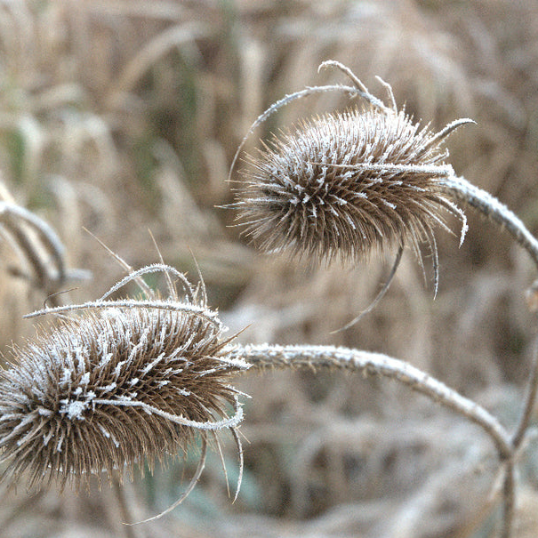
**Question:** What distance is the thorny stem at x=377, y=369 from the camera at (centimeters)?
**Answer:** 19 centimeters.

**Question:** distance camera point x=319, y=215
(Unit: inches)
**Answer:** 7 inches.

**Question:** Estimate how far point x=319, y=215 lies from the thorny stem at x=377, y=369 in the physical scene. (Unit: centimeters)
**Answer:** 4 centimeters.

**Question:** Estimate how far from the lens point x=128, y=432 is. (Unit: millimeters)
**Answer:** 173 millimeters.

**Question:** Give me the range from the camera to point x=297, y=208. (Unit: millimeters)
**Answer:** 178 millimeters.

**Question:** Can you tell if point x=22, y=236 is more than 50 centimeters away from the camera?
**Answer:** No.

